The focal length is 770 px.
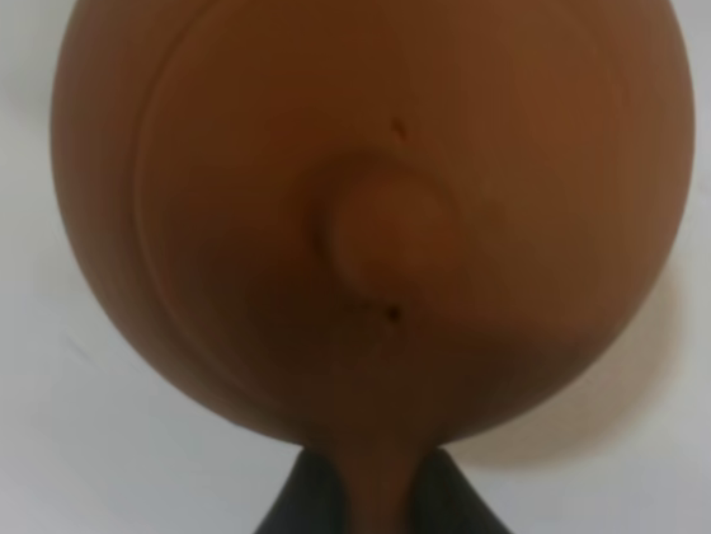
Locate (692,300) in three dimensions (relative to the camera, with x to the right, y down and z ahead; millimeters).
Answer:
(116, 12, 266)

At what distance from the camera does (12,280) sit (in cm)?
29.8

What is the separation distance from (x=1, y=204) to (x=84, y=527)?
0.458 ft

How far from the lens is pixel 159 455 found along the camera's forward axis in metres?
0.314

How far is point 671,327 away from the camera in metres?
0.271

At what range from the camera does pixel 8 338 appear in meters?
0.306

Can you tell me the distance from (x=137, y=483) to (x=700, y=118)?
0.251 metres

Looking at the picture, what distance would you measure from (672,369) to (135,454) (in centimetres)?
21.0

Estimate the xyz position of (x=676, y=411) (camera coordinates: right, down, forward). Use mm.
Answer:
(117, 53, 283)

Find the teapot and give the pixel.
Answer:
(371, 197)

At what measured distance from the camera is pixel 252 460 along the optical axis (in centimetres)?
31.6

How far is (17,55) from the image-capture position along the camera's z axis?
268 millimetres

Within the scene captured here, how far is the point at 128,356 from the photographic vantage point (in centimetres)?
29.8

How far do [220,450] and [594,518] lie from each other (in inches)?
6.01

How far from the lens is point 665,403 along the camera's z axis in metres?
0.282
